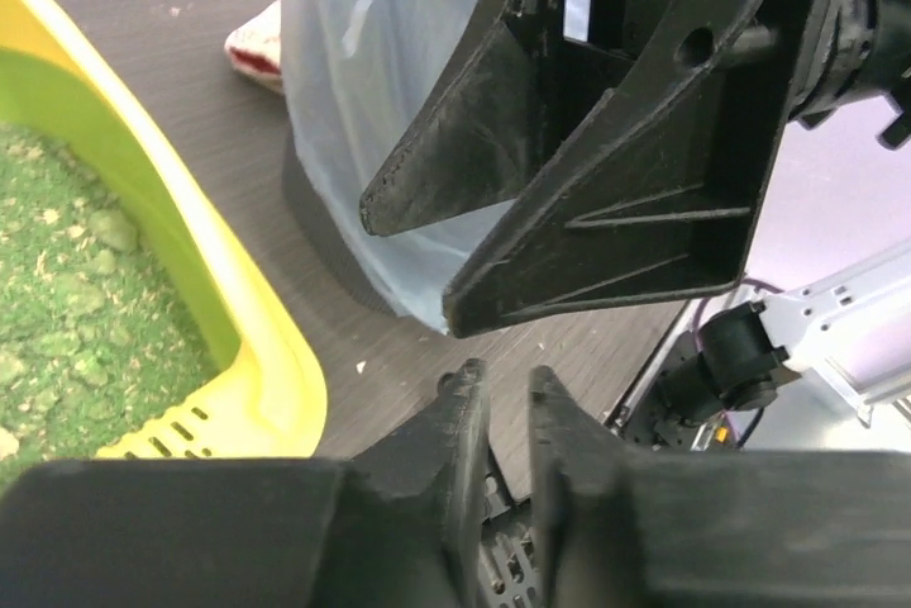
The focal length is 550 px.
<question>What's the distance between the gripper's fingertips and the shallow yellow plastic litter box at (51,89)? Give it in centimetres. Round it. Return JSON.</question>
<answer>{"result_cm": 41}</answer>
